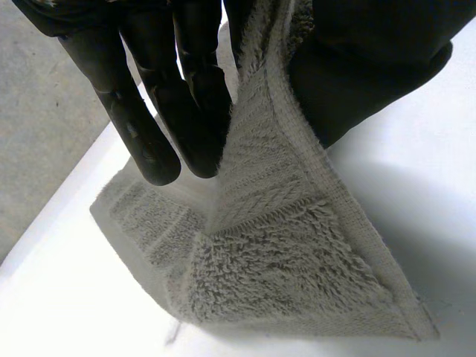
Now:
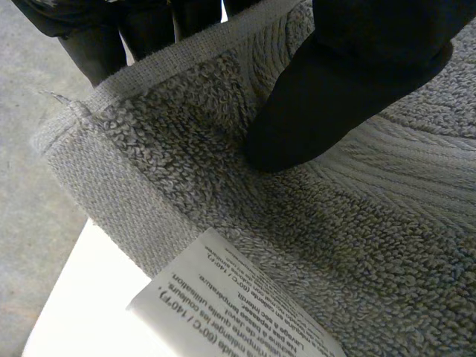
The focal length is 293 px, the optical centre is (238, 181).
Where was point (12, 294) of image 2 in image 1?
[1, 212]
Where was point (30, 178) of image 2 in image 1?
[33, 118]
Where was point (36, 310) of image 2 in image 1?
[20, 231]
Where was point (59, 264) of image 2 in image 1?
[45, 196]
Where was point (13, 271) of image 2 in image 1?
[6, 193]
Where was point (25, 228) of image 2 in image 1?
[22, 160]
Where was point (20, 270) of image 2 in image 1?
[12, 194]
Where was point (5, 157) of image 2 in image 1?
[16, 96]
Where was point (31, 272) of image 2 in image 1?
[21, 198]
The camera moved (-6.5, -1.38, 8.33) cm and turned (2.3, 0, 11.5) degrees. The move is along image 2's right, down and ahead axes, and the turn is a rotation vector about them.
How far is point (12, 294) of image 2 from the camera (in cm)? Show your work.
Same point in image 1: (1, 212)
Lens distortion: small
With the camera's turn undone = (1, 212) rotated by (-2.3, 0, -11.5) degrees = (11, 271)
Parallax in y = 271 − 294 = -23 px
Pixels from centre = 271 − 181 = 90 px
Depth = (focal length × move down − pixels from centre × move ahead) ÷ parallax = (293 × (-1.38) − 90 × 8.33) ÷ (-23) = (-404.34 − 749.7) ÷ (-23) = -1154.04 ÷ (-23) = 50.2 cm
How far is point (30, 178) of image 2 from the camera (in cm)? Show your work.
Same point in image 1: (33, 118)
Lens distortion: small
With the camera's turn undone = (33, 118) rotated by (-2.3, 0, -11.5) degrees = (27, 172)
Parallax in y = 172 − 178 = -6 px, too small to triangulate
Estimated depth ≈ 49.7 cm
